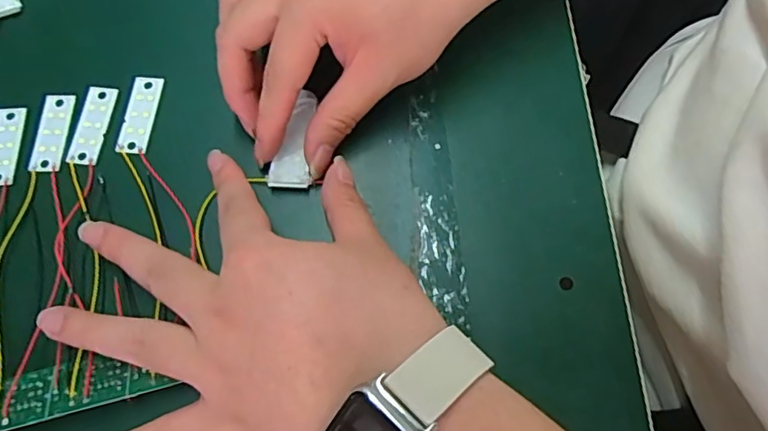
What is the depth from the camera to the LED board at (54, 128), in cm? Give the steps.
Edges: (62, 94), (43, 172)
Real span parallel to the image plane ≈ 4.3 cm
Span in the image = √((62 - 43)² + (172 - 94)²) = 80 px
Focal length ≈ 560 px
Depth = focal length × real span / span in the image = 560 × 4.3 / 80 = 30.1 cm
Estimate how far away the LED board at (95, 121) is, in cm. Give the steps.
Edges: (105, 87), (80, 164)
Real span parallel to the image plane ≈ 4.4 cm
Span in the image = √((105 - 80)² + (164 - 87)²) = 81 px
Depth = focal length × real span / span in the image = 560 × 4.4 / 81 = 30.4 cm
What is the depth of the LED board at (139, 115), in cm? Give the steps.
Edges: (150, 77), (129, 153)
Real span parallel to the image plane ≈ 4.3 cm
Span in the image = √((150 - 129)² + (153 - 77)²) = 79 px
Depth = focal length × real span / span in the image = 560 × 4.3 / 79 = 30.5 cm
